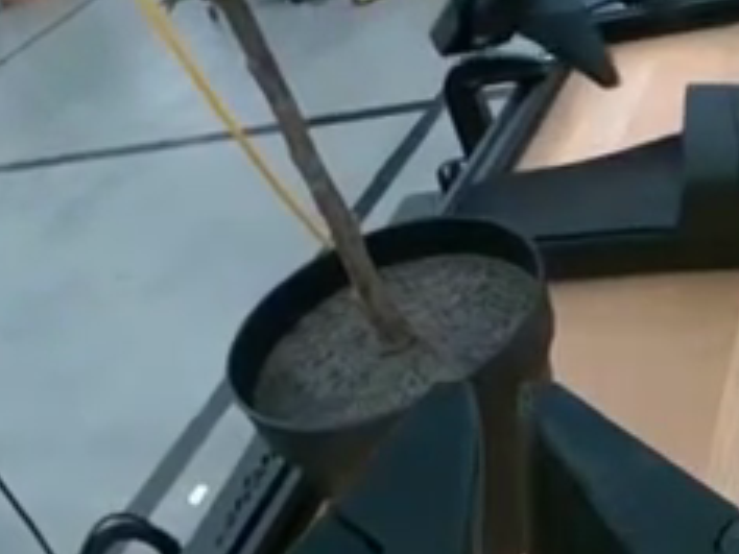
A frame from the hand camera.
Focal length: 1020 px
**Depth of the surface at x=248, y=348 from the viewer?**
roughly 39.0 cm

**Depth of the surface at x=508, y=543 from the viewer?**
roughly 36.8 cm

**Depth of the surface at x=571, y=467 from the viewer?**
roughly 8.2 cm

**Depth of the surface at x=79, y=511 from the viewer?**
roughly 198.2 cm

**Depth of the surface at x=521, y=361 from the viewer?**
roughly 33.2 cm

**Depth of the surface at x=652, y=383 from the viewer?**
roughly 42.6 cm

